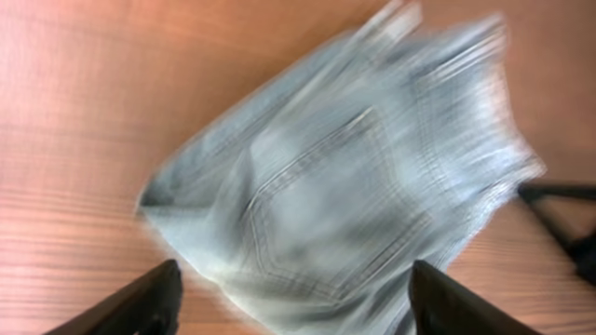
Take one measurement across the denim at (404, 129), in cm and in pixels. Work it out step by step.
True span ≈ 36.1 cm
Opposite edges: (231, 303), (504, 30)
Apparent span = √((504 − 231)² + (303 − 30)²) = 386 px
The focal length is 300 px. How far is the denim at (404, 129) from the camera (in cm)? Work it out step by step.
Depth = focal length × true span ÷ apparent span = 300 × 36.1 ÷ 386 = 28.1 cm
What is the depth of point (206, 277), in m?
0.236
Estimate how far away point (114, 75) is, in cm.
19.5
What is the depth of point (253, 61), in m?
0.222
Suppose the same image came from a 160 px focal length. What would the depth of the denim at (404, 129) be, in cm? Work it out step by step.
Depth = focal length × true span ÷ apparent span = 160 × 36.1 ÷ 386 = 15.0 cm
